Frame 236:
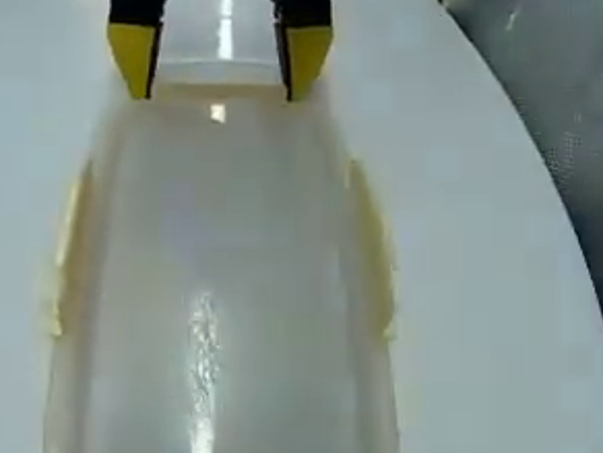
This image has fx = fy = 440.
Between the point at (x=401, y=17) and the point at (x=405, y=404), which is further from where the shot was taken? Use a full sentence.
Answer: Depth comparison of the point at (x=405, y=404) and the point at (x=401, y=17): the farther is the point at (x=401, y=17).
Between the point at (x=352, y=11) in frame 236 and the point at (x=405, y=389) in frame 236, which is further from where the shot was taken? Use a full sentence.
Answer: Measured from the camera, the farther of the point at (x=405, y=389) in frame 236 and the point at (x=352, y=11) in frame 236 is the point at (x=352, y=11) in frame 236.
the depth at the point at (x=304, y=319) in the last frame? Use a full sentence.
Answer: The distance between the camera and the point at (x=304, y=319) in the last frame comes out to 6.0 inches.
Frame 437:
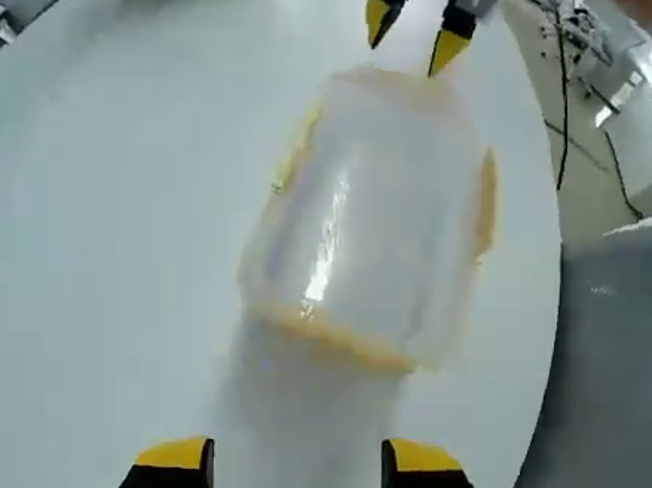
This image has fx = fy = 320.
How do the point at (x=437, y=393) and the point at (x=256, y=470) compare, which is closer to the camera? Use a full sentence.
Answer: For the point at (x=437, y=393) versus the point at (x=256, y=470), closer to the camera is the point at (x=256, y=470).
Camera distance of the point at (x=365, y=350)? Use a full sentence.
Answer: The distance from the camera to the point at (x=365, y=350) is 7.8 inches.
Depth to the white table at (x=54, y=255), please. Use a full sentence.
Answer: From where the picture was taken, the white table at (x=54, y=255) is about 7.8 inches away.
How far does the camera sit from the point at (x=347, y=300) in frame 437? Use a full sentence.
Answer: Along the camera's viewing axis, the point at (x=347, y=300) in frame 437 is 8.2 inches out.
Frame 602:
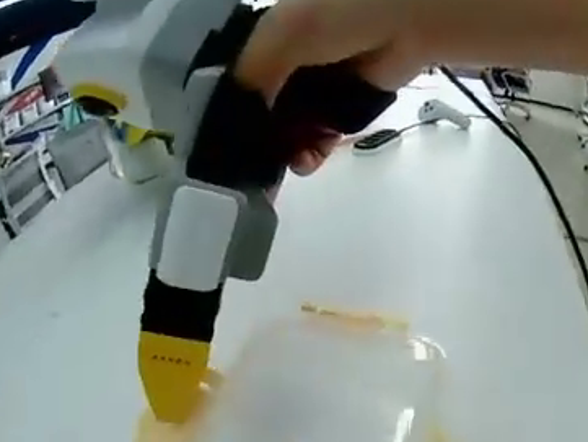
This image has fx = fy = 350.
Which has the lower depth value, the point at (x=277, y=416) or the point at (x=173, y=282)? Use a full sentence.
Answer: Between the point at (x=277, y=416) and the point at (x=173, y=282), the one that comes first in depth is the point at (x=173, y=282).
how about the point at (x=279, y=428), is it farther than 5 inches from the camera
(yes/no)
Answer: Yes.
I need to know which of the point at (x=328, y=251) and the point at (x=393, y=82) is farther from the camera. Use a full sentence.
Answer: Given the point at (x=328, y=251) and the point at (x=393, y=82), the farther one from the lens is the point at (x=328, y=251).
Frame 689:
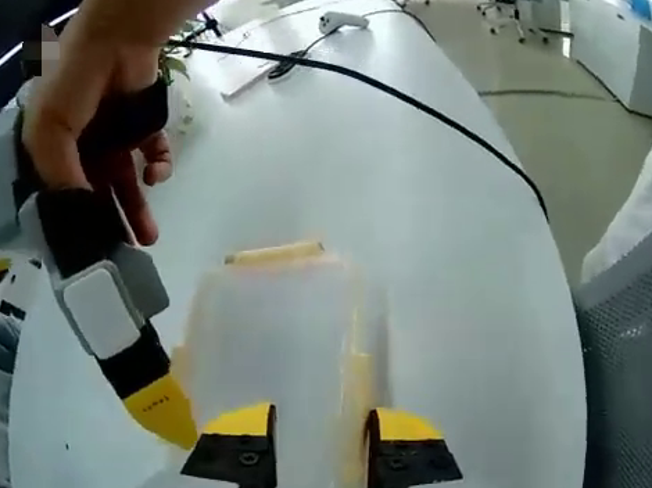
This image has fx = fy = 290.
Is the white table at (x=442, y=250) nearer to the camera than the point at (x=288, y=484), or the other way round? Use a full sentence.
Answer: Comparing the point at (x=288, y=484) and the white table at (x=442, y=250), the smaller distance from the camera belongs to the point at (x=288, y=484).
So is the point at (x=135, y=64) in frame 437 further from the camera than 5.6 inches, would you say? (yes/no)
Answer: Yes.
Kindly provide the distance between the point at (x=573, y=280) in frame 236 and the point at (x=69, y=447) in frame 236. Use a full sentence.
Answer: The distance separating the point at (x=573, y=280) in frame 236 and the point at (x=69, y=447) in frame 236 is roughly 9.4 inches.
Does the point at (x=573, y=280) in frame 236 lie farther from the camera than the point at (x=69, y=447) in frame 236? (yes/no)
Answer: Yes.
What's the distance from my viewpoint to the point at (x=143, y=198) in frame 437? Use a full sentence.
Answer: The point at (x=143, y=198) in frame 437 is at a depth of 8.8 inches.
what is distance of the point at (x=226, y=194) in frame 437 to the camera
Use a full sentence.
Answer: Along the camera's viewing axis, the point at (x=226, y=194) in frame 437 is 9.0 inches out.
